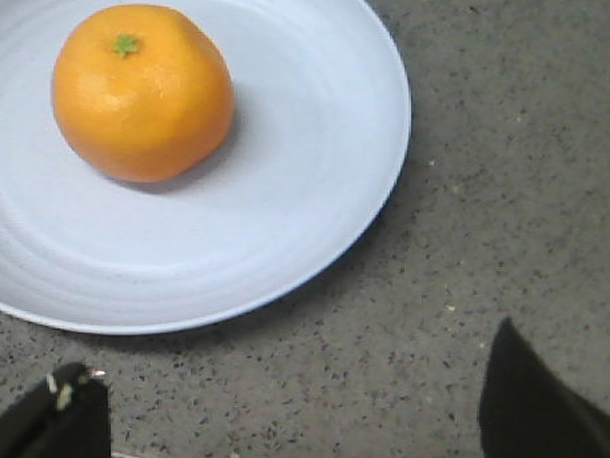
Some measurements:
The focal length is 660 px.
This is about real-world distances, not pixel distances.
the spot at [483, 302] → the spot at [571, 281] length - 40 millimeters.
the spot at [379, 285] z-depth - 279 millimeters.
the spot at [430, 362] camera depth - 262 millimeters.
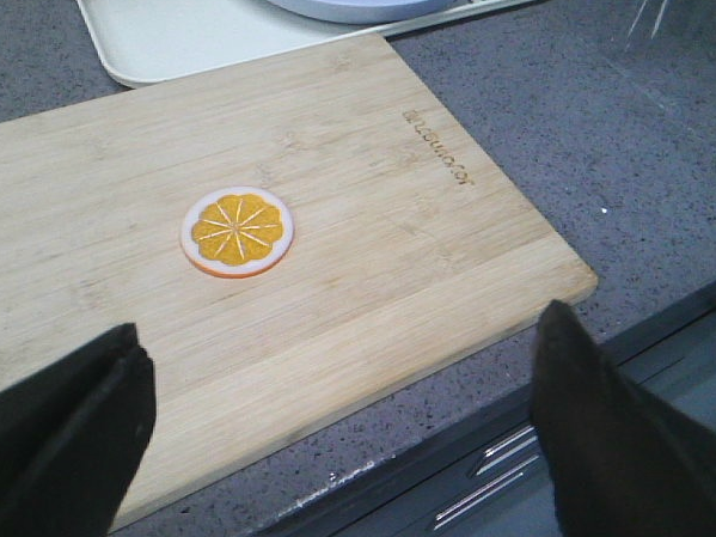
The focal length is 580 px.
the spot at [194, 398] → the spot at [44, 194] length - 145 millimeters.
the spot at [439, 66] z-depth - 421 millimeters.
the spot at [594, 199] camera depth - 355 millimeters.
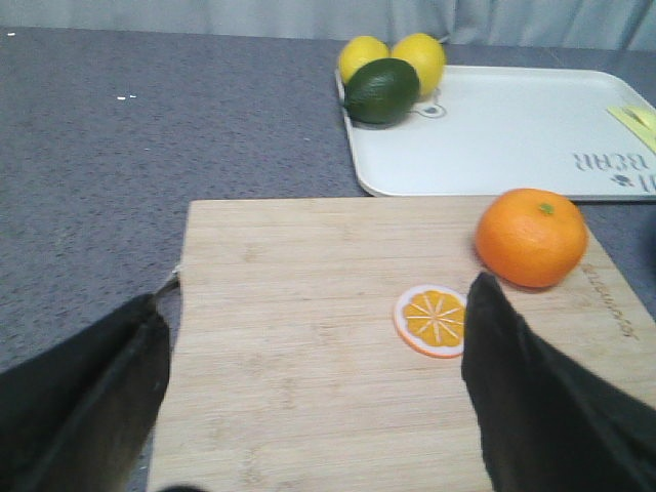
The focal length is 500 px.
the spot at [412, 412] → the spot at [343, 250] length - 131 millimeters.
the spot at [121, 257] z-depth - 374 millimeters.
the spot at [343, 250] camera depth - 379 millimeters.
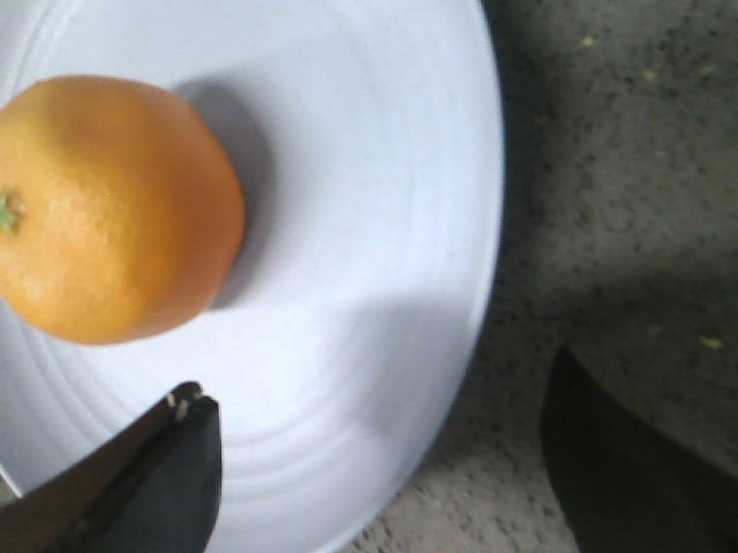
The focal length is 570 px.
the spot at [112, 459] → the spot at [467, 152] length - 94 millimeters.
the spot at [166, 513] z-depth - 92 millimeters.
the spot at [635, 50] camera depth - 136 millimeters.
